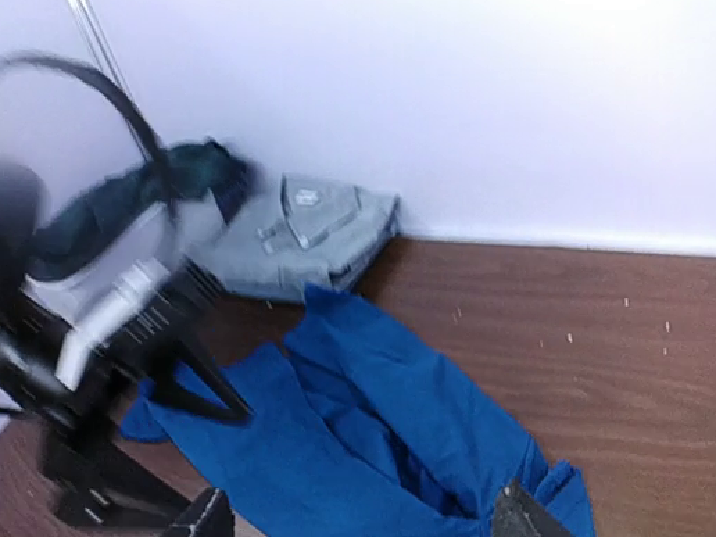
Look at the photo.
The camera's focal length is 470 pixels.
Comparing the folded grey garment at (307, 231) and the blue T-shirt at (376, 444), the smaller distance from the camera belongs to the blue T-shirt.
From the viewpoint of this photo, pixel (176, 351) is 27.2 cm away.
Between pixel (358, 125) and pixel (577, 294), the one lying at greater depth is pixel (358, 125).
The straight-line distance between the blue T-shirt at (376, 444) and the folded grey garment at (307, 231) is 35.8 cm.
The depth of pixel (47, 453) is 18.4 cm.
